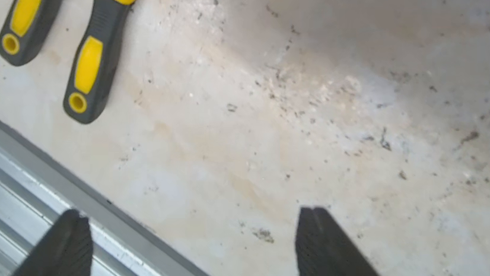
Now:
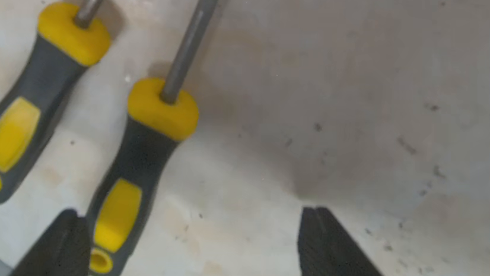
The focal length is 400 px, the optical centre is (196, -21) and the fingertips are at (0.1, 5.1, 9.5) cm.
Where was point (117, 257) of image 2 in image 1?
[90, 98]
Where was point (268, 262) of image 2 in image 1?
[196, 117]
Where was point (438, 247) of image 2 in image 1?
[305, 93]
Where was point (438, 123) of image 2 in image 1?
out of view
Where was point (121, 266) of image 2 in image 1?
[91, 105]
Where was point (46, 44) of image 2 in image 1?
out of view
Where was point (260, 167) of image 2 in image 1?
[184, 36]
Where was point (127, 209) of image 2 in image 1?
[94, 58]
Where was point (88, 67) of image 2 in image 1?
out of view
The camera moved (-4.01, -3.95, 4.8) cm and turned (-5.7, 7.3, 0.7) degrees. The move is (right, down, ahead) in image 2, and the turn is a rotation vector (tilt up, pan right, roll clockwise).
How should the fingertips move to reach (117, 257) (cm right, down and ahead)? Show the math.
Match in image 1: (90, 98)
Lens distortion: small
Without the rotation = (90, 98) rotated by (5.7, -7.3, -0.7) degrees = (38, 61)
Parallax in y = 61 - 257 = -196 px
Pixels from centre = 61 - (-21) = 82 px
Depth = (focal length * move down - pixels from centre * move ahead) / parallax = (400 * (-3.95) - 82 * 4.8) / (-196) = (-1580 - 393.6) / (-196) = -1973.6 / (-196) = 10.1 cm
Right of the camera: about -2.0 cm
Down from the camera: about 6.5 cm
From the fingertips = (right, down, depth) - fingertips = (-2.0, 6.5, 10.1) - (0.1, 5.1, 9.5) = (-2.1, 1.4, 0.6) cm
Between the fingers? maybe
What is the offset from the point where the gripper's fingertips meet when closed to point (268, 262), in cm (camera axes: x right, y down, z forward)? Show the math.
Match in image 1: (196, 117)
Lens distortion: small
Without the rotation = (196, 117) rotated by (5.7, -7.3, -0.7) degrees = (147, 75)
Parallax in y = 75 - 262 = -187 px
Pixels from centre = 75 - (-21) = 96 px
Depth = (focal length * move down - pixels from centre * move ahead) / parallax = (400 * (-3.95) - 96 * 4.8) / (-187) = (-1580 - 460.8) / (-187) = -2040.8 / (-187) = 10.9 cm
Right of the camera: about 2.0 cm
Down from the camera: about 7.2 cm
From the fingertips = (right, down, depth) - fingertips = (2.0, 7.2, 10.9) - (0.1, 5.1, 9.5) = (1.9, 2.1, 1.4) cm
Between the fingers? no
